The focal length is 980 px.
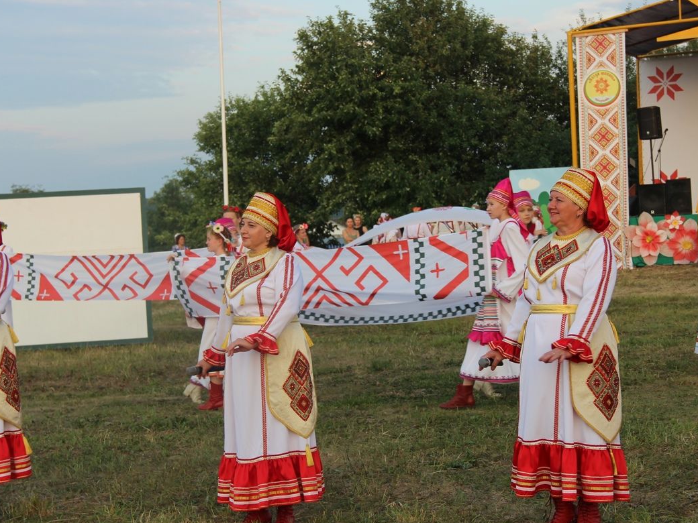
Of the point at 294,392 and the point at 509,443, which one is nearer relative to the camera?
the point at 294,392

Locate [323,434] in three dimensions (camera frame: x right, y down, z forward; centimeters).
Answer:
(-20, 133, 753)

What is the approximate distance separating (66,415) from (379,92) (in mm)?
24667

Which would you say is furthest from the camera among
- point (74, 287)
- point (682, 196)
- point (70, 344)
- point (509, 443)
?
point (682, 196)

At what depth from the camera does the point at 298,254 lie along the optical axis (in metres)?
8.83

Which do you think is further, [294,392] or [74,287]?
[74,287]

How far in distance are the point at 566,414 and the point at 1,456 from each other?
3.04m

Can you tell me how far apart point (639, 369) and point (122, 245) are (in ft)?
25.1

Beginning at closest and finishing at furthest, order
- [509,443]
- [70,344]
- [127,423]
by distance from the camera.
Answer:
[509,443]
[127,423]
[70,344]

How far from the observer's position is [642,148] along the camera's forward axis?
23.9m

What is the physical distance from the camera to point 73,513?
567 centimetres

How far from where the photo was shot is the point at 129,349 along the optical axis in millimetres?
13325

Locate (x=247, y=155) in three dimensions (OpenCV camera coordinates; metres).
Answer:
(-4.65, -4.86, 44.91)

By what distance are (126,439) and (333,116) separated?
1021 inches

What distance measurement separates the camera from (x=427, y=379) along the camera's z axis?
9.91 m

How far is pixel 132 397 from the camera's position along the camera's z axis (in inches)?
385

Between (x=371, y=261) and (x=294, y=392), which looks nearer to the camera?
(x=294, y=392)

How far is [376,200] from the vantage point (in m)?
32.3

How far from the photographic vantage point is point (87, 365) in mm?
12082

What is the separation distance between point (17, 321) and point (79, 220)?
1689 mm

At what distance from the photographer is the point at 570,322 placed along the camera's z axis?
469 centimetres

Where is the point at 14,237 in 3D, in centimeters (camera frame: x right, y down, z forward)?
(-484, -34, 1410)

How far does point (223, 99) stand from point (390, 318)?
1899 cm
